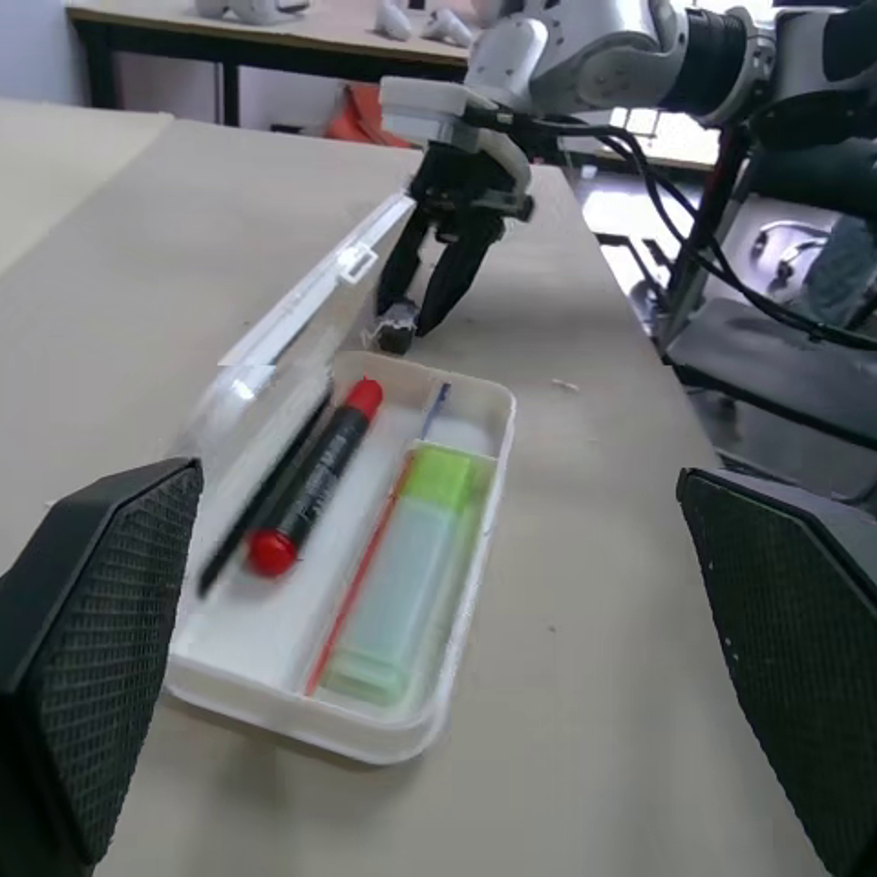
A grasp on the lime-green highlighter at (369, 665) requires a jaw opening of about 2.4 centimetres.
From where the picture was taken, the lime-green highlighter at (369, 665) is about 21.2 centimetres away.
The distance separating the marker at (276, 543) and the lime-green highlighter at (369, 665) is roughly 5.4 centimetres.
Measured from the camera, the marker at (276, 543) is 24.1 centimetres away.
